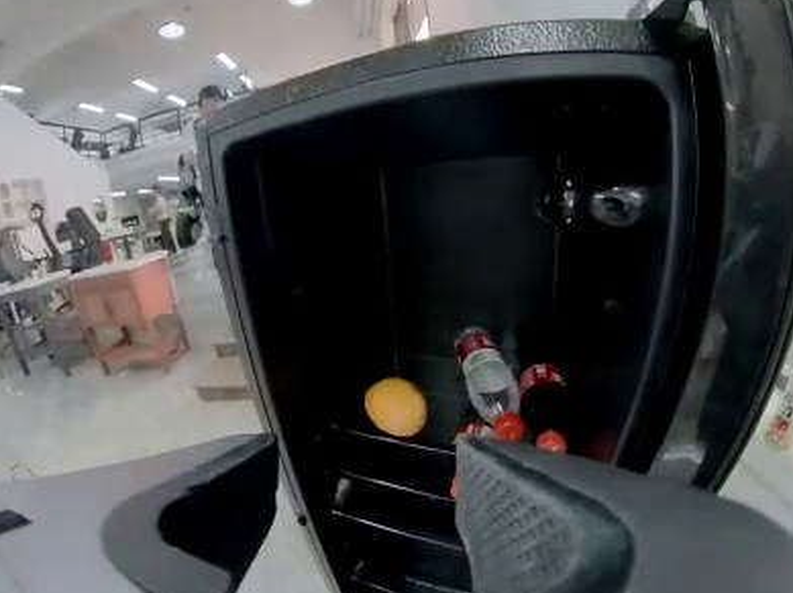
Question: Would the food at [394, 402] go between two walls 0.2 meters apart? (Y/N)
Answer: Y

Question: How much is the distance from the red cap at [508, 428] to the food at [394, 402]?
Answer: 0.138 meters

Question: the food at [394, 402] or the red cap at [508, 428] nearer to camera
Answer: the red cap

